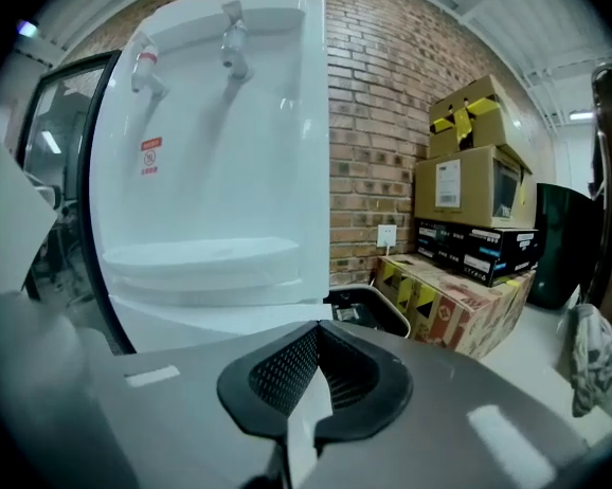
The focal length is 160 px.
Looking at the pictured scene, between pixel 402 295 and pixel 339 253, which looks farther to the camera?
pixel 339 253

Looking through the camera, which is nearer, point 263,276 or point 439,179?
point 263,276

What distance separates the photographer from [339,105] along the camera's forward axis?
46.1 cm

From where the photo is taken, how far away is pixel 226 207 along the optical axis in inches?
6.05

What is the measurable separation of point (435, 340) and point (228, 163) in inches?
20.61

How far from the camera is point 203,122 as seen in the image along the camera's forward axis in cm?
13.1

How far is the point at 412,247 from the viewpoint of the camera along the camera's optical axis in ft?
2.021

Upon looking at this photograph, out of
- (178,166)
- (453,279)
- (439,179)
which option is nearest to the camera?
(178,166)

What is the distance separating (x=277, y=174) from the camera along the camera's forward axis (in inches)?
5.73

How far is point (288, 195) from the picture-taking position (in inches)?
5.72

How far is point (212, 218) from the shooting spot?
15.5 centimetres

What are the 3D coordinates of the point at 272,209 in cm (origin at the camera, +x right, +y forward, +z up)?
(-3.3, 15.4, 3.5)

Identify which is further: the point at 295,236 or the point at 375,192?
the point at 375,192

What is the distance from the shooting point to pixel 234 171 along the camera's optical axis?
14.6cm

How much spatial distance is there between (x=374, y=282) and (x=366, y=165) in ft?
1.500

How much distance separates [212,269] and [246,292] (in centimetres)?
3.8

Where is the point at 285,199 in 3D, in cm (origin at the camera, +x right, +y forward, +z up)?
(-2.0, 14.8, 4.3)

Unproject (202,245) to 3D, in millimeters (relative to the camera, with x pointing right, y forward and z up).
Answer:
(-107, 152, -1)

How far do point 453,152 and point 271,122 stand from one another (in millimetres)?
563

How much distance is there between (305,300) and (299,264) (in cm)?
3.8

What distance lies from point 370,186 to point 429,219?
258 millimetres

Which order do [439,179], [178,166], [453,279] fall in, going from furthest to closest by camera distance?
[439,179] > [453,279] > [178,166]

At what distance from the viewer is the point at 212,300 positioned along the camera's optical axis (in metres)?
0.140
